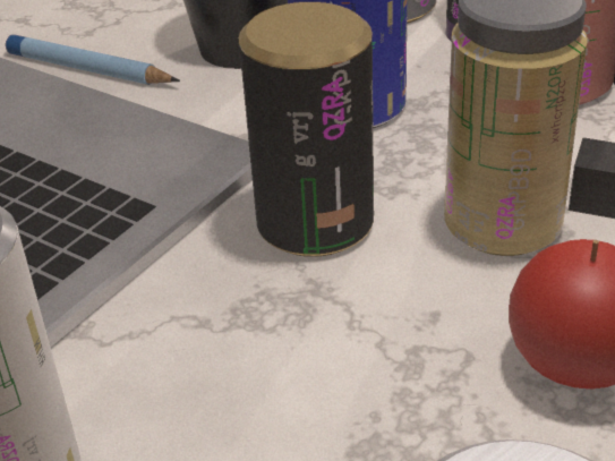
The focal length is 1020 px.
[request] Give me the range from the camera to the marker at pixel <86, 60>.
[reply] Around 28.2 inches.
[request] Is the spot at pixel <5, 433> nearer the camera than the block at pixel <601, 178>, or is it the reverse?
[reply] The spot at pixel <5, 433> is the nearer one.
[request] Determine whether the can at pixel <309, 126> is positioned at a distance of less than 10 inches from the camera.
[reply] No.
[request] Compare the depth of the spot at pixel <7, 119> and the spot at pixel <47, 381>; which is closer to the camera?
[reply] That would be the spot at pixel <47, 381>.
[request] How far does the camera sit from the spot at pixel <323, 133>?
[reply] The spot at pixel <323, 133> sits about 19.6 inches away.
